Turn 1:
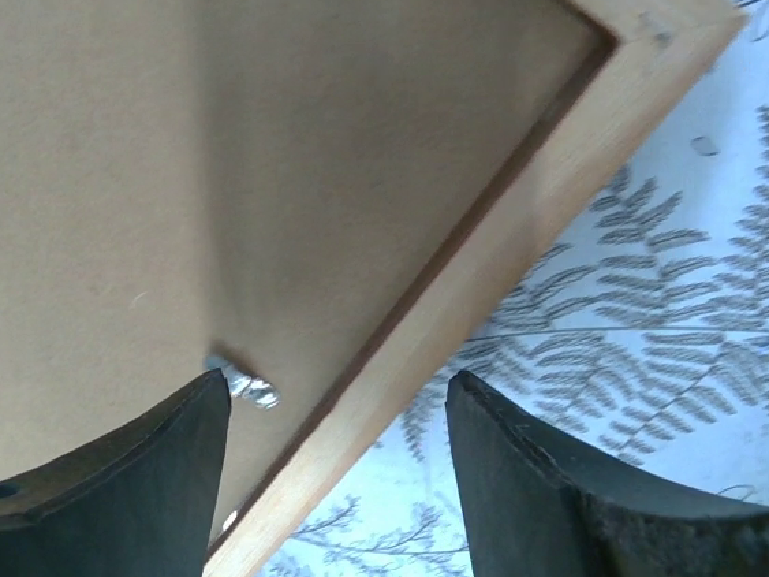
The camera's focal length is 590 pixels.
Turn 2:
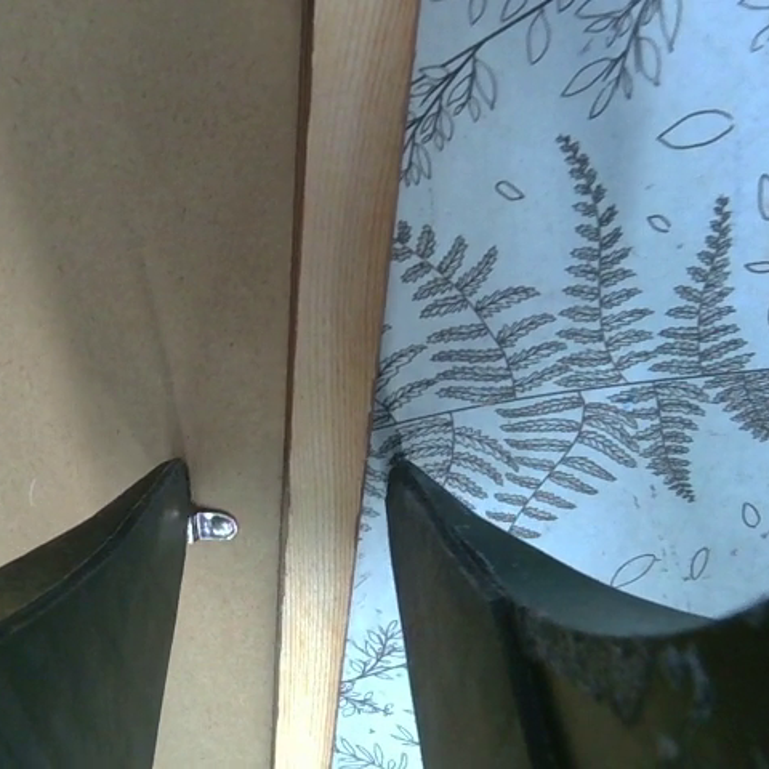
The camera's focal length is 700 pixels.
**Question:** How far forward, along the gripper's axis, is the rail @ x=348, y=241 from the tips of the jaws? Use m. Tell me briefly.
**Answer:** 0.021 metres ahead.

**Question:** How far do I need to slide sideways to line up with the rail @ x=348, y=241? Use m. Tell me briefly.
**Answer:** It's 0.011 metres to the right.

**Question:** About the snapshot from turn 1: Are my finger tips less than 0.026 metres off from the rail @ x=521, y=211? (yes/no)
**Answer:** no

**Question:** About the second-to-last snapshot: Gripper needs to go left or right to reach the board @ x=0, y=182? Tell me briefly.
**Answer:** Left, no doubt.

